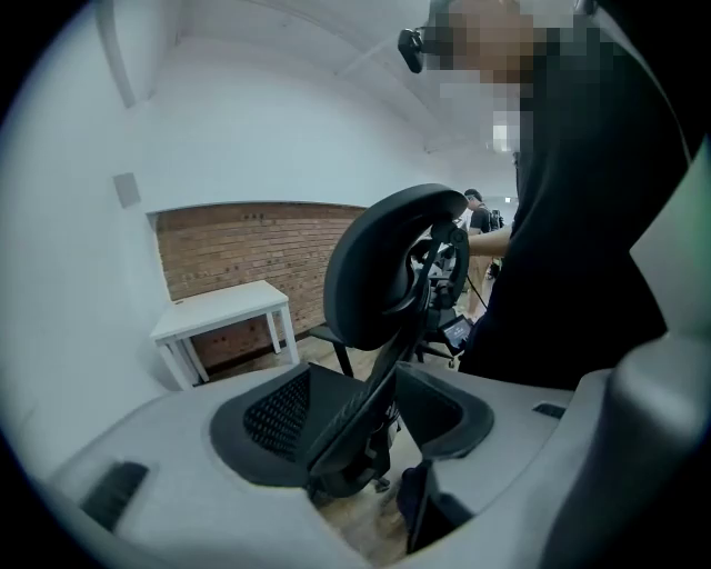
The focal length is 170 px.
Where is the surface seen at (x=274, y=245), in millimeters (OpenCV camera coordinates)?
(-743, -339, 1449)

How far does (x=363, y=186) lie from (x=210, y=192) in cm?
161.9

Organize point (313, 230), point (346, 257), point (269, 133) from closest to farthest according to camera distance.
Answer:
1. point (346, 257)
2. point (269, 133)
3. point (313, 230)

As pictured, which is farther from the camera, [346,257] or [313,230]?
[313,230]

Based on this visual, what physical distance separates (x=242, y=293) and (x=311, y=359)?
88.6 cm

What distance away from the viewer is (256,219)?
4.219ft

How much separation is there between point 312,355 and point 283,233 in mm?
1218

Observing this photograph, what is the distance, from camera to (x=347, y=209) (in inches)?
75.60

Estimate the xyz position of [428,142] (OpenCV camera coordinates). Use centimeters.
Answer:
(148.5, -283.5, 268.8)

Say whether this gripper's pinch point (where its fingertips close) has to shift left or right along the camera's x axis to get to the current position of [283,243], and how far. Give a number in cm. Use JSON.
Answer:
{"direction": "left", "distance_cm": 68.7}

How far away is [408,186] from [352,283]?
118.48 inches

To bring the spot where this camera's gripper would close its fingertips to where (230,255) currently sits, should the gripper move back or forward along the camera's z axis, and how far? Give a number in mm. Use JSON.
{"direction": "forward", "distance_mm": 1095}

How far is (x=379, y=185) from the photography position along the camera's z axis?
2087 millimetres

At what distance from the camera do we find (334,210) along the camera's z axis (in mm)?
1812

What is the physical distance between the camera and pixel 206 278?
1.097m

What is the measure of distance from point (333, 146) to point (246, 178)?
1.004 metres

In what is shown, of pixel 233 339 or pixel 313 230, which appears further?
pixel 313 230

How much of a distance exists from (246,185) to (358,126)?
1574mm

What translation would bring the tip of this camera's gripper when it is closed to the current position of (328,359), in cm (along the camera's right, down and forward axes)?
(-26.9, 70.0, 141.5)

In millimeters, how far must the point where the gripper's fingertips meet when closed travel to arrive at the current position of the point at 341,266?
78

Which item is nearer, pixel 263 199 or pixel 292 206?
pixel 263 199

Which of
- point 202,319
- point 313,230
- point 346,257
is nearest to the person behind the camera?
point 346,257

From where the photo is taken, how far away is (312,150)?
1378 mm

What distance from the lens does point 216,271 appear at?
45.13 inches

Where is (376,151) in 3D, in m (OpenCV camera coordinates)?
(0.279, -1.753, 1.925)

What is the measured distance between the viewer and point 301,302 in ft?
5.727

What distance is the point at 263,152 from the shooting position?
1.098m
